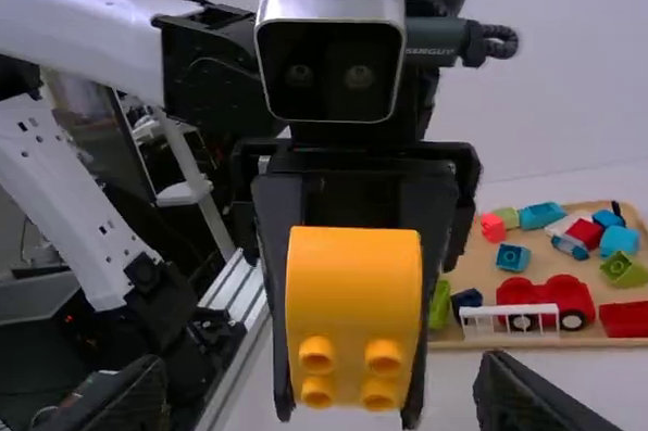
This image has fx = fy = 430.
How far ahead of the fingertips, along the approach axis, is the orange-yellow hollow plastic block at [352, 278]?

1.3 cm.

